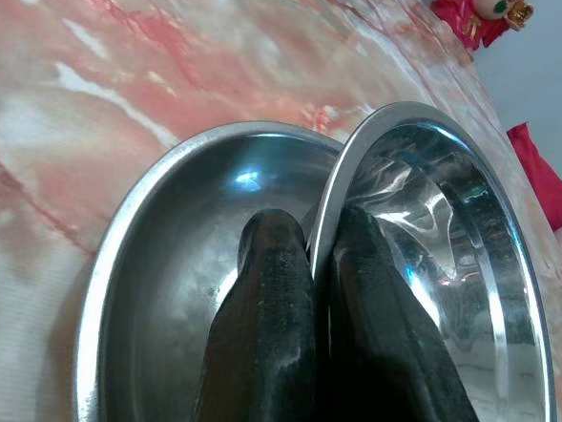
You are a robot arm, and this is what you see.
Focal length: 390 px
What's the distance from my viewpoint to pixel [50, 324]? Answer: 4.4 in
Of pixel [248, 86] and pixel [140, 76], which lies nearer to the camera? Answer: pixel [140, 76]
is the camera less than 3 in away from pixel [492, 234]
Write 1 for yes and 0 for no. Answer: 0
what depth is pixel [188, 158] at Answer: 5.3 in
